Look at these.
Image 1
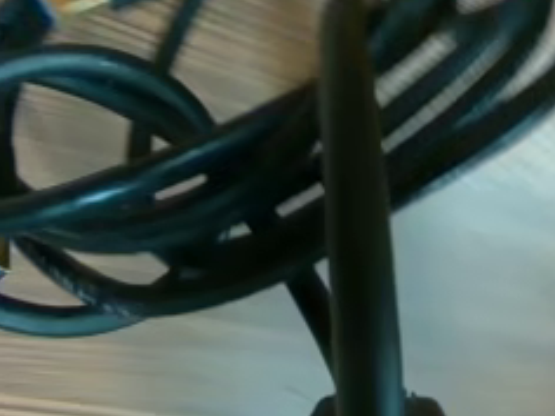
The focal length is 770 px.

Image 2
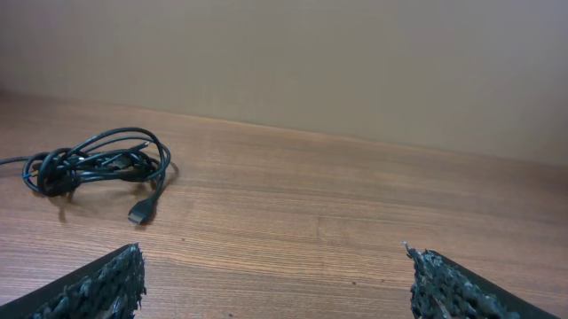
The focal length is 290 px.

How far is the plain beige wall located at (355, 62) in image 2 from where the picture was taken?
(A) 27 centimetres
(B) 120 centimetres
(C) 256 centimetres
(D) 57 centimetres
D
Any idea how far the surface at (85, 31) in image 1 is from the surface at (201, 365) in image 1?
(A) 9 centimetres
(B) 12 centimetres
B
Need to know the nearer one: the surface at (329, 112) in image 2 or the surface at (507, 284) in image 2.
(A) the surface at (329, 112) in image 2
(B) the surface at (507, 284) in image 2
B
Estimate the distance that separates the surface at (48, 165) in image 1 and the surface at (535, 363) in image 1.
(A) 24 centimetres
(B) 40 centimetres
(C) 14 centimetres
A
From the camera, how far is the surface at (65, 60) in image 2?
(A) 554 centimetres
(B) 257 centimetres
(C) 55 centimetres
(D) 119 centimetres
C
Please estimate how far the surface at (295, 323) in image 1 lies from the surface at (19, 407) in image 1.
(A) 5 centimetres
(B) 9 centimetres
B
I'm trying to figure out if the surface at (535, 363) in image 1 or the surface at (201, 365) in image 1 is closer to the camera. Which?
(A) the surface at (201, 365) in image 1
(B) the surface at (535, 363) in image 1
A
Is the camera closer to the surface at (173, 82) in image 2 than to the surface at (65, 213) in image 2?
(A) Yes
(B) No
B
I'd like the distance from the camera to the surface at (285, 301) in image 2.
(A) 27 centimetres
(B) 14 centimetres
A
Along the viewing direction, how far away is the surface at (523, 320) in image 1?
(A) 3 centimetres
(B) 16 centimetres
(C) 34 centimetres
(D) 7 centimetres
C
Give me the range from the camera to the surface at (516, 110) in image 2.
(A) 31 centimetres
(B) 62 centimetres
B
